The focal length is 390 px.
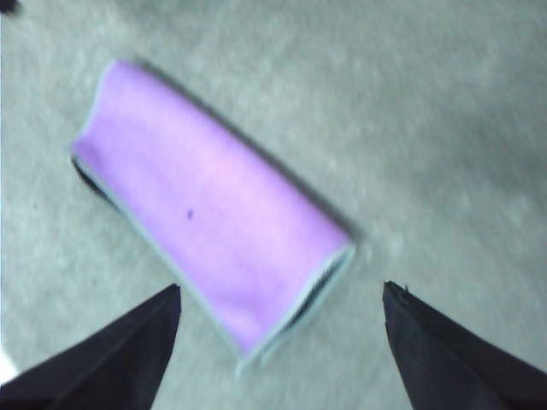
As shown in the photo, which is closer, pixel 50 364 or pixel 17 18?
pixel 50 364

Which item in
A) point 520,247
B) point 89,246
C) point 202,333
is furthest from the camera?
point 89,246

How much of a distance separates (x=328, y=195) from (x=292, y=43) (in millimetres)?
110

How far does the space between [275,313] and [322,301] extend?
33 mm

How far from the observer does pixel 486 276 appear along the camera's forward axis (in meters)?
0.219

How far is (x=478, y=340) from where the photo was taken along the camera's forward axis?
0.287 ft

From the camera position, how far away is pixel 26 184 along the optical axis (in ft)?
1.290

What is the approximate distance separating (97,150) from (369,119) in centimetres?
23.0

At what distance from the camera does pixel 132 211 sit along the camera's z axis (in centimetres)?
32.1

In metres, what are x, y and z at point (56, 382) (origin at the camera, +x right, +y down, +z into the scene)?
(-0.041, 0.033, 0.072)

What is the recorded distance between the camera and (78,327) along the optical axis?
1.169 feet

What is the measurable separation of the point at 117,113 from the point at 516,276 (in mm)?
308

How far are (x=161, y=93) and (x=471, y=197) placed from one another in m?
0.232

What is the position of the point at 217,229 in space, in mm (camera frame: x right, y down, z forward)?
(-48, 19, 289)

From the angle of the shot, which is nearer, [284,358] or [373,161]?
[373,161]

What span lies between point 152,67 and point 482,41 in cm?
24.8

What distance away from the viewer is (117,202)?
32.5 cm

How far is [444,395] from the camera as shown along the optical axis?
87 millimetres

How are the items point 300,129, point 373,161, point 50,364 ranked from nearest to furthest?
point 50,364 < point 373,161 < point 300,129

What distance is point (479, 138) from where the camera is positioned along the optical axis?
0.222m

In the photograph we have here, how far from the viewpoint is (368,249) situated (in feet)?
0.816

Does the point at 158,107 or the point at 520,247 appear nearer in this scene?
the point at 520,247

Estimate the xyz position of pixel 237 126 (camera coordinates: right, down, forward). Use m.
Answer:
(-0.033, -0.058, 0.291)
